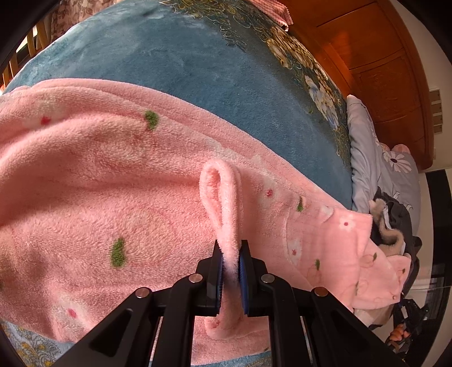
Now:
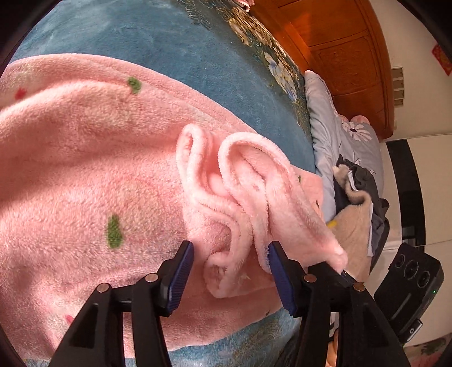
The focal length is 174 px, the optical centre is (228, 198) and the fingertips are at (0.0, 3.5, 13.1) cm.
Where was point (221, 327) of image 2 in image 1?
[210, 354]
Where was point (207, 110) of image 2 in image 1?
[234, 141]
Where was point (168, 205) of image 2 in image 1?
[180, 232]
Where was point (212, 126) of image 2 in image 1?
[234, 162]
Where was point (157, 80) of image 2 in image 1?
[181, 109]
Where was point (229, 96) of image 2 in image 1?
[262, 125]
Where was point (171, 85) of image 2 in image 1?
[196, 114]
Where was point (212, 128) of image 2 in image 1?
[234, 163]
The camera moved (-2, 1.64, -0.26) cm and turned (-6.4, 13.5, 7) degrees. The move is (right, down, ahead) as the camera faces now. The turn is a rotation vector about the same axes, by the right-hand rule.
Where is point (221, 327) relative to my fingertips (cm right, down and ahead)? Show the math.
In image 1: (210, 354)
Lens distortion: significant, but it mostly cancels in the depth
With the camera's turn undone = (210, 354) rotated by (6.4, -13.5, -7) degrees = (188, 330)
Disparity in x = 188 - 221 = -33 px
Pixels from centre = 188 - 228 = -40 px
Depth = (focal length * move right - pixels from centre * move ahead) / disparity = (174 * (-2) - (-40) * (-0.26)) / (-33) = (-348 - 10.4) / (-33) = -358.4 / (-33) = 10.9 cm
Right of the camera ~ -0.6 cm
Down from the camera ~ 10.2 cm
From the fingertips = (right, down, depth) - fingertips = (-0.6, 10.2, 10.9) - (0.0, 3.5, 13.1) = (-0.6, 6.7, -2.2) cm
Between the fingers? no
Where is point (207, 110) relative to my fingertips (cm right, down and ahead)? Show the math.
In image 1: (234, 141)
Lens distortion: too large to triangulate
Depth ~ 16.2 cm
Right of the camera ~ -2.2 cm
Down from the camera ~ -9.1 cm
From the fingertips = (right, down, depth) - fingertips = (-2.2, -9.1, 16.2) - (0.0, 3.5, 13.1) = (-2.2, -12.6, 3.1) cm
Between the fingers? no
